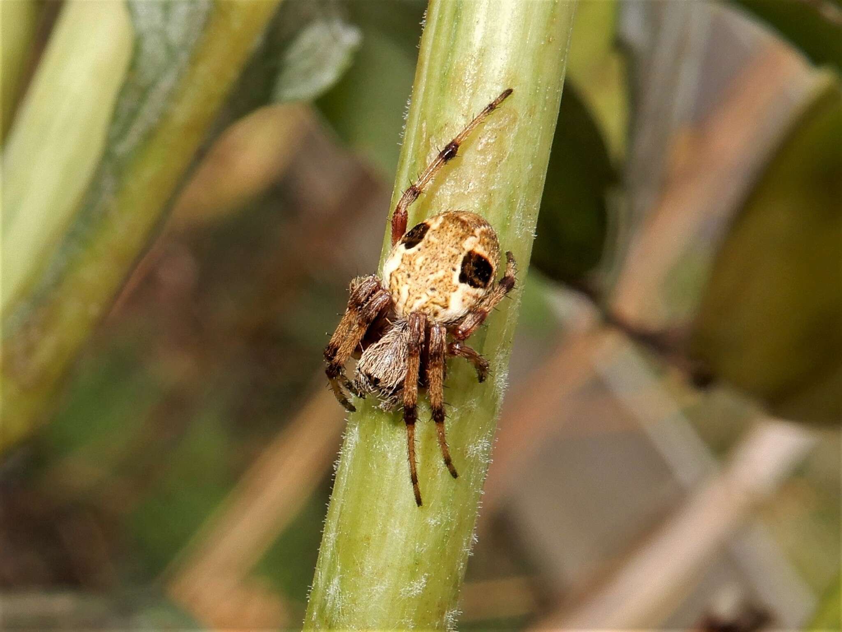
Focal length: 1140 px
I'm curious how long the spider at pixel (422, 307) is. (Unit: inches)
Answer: Somewhere around 0.8in.
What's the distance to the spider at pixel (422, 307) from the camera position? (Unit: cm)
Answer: The depth is 5.7cm.
